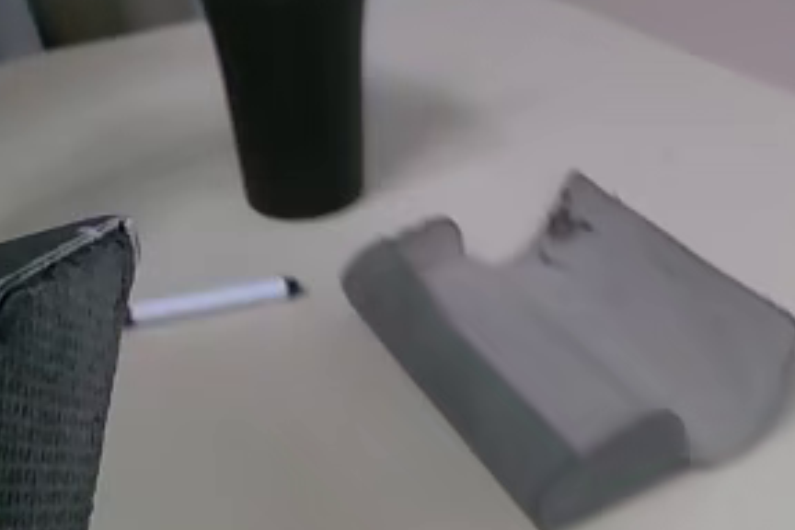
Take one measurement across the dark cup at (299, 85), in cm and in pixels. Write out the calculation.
Real size: about 6.3 cm
Endpoints: (224, 85), (360, 85)
Size in pixels = 360 - 224 = 136 px
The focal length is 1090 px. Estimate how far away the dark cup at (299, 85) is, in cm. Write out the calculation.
Depth = focal length * real size / size in pixels = 1090 * 6.3 / 136 = 50.5 cm
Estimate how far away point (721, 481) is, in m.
0.357
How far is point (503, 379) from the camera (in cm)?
36.6
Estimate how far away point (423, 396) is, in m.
0.405
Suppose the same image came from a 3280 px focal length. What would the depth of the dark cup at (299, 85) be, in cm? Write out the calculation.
Depth = focal length * real size / size in pixels = 3280 * 6.3 / 136 = 151.9 cm
